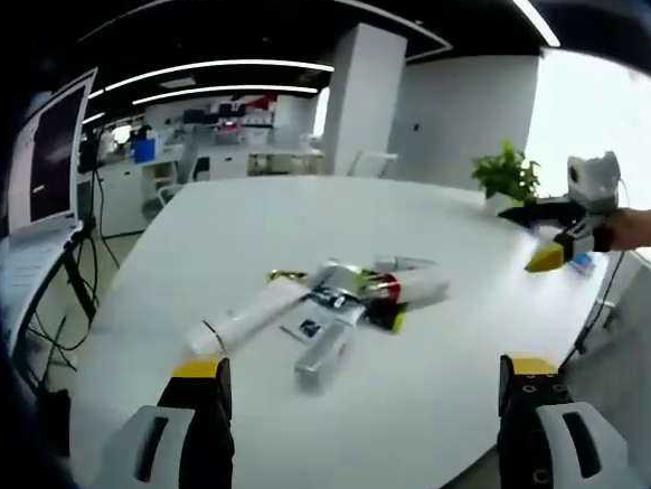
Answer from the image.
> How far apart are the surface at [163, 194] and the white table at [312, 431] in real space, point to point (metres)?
That's roughly 2.089 m.
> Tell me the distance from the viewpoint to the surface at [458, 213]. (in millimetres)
It's roughly 869 mm from the lens.
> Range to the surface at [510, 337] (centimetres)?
The surface at [510, 337] sits about 26.5 cm away.
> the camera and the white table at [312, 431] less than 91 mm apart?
no
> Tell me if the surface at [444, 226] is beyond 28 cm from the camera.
yes
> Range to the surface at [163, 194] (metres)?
Its depth is about 1.629 m.
